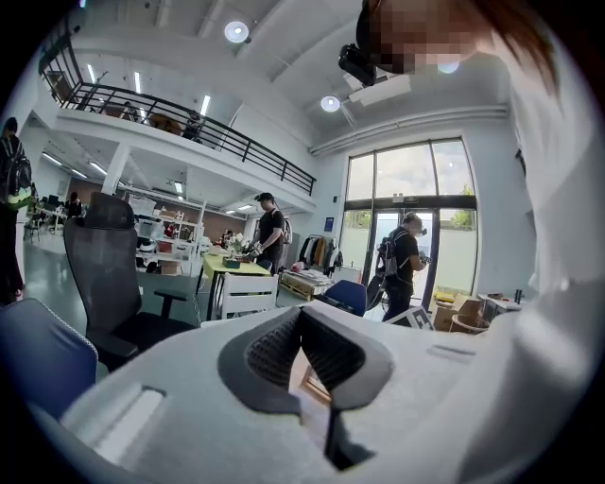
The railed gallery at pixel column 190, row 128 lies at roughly 228 cm from the camera.
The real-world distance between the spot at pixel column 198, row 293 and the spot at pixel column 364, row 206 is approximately 444 cm.
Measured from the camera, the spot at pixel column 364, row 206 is 387 cm away.
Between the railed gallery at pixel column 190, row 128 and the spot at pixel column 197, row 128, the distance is 17 cm.
